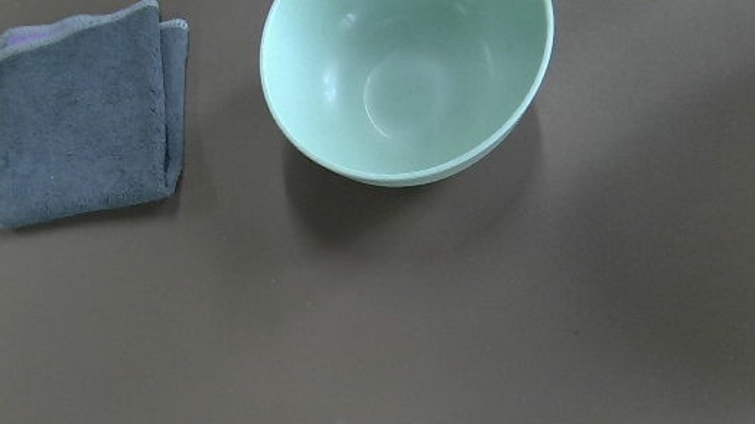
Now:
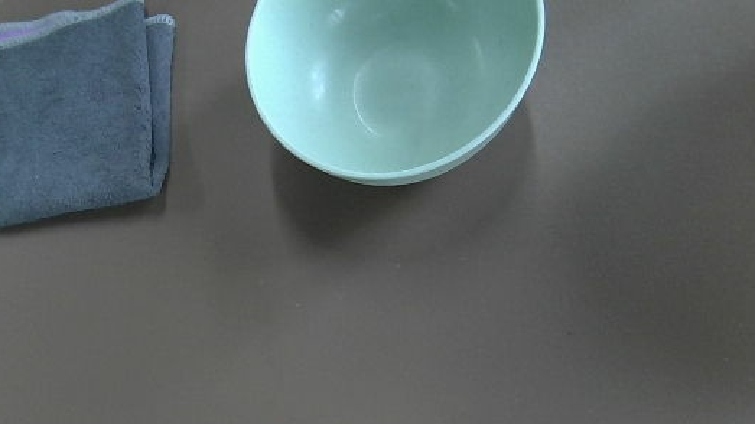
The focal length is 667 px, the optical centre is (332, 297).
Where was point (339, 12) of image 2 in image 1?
[351, 16]
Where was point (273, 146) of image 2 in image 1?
[285, 147]
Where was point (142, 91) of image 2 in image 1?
[156, 94]
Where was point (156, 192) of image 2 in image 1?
[170, 193]
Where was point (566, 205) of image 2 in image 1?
[574, 206]
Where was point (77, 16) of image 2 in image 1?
[92, 20]
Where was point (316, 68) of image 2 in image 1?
[328, 71]
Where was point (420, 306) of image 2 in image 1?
[430, 305]
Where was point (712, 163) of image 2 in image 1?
[718, 165]
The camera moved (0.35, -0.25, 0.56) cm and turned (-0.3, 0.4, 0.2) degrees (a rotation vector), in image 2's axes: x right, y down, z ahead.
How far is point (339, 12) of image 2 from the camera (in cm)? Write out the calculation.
Same point in image 1: (351, 16)
Lens distortion: small
With the camera's turn undone = (351, 16) rotated by (0.3, -0.4, -0.2) degrees = (345, 12)
Shift in x = 345 - 339 = 6 px, too small to triangulate
Depth ≈ 33.8 cm
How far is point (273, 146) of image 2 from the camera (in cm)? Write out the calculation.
Same point in image 1: (285, 147)
Lens distortion: small
With the camera's turn undone = (285, 147) rotated by (0.3, -0.4, -0.2) degrees = (280, 143)
Shift in x = 280 - 273 = 7 px, too small to triangulate
Depth ≈ 36.5 cm
